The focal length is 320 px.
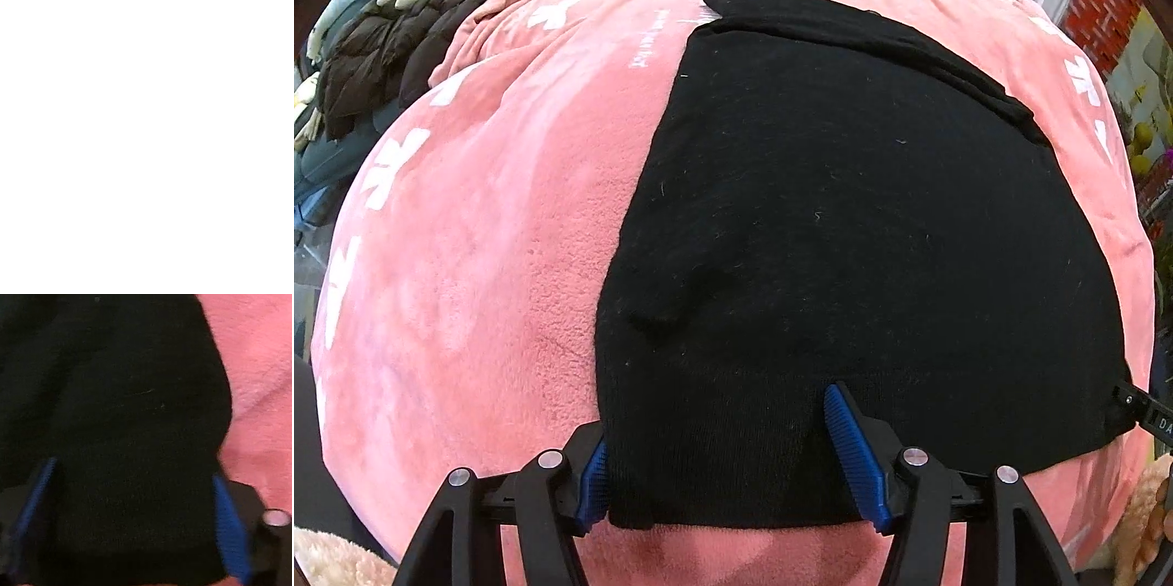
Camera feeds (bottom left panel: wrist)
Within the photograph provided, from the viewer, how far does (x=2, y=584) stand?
67 millimetres

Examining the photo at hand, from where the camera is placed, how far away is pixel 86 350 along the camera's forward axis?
0.12 metres

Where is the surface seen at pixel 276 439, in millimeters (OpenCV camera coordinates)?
(54, 1, 125)

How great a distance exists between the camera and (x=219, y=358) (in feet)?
0.41

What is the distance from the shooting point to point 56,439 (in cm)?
11.7

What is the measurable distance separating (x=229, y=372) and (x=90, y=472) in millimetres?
70

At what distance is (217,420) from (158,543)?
0.05 m

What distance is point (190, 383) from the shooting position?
119 mm

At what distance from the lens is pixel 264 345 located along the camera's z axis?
0.13 meters

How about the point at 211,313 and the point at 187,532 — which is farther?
the point at 211,313

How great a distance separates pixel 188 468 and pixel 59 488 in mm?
48

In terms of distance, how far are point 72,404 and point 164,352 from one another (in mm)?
41

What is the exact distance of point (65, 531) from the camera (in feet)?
0.37

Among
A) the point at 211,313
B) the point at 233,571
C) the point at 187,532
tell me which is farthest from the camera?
the point at 211,313

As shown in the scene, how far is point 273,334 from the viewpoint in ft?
0.43

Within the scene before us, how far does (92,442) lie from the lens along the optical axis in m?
0.12

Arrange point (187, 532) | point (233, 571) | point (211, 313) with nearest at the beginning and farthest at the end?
point (233, 571) < point (187, 532) < point (211, 313)

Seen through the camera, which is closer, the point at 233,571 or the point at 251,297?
the point at 233,571

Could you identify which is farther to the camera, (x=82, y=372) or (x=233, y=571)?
(x=82, y=372)

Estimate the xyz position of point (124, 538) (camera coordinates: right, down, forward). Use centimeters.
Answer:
(-0.7, 3.6, 11.1)

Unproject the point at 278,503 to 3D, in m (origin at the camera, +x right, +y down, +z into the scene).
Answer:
(0.054, 0.027, 0.121)

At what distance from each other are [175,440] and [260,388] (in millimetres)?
45

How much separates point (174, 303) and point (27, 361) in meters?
0.07
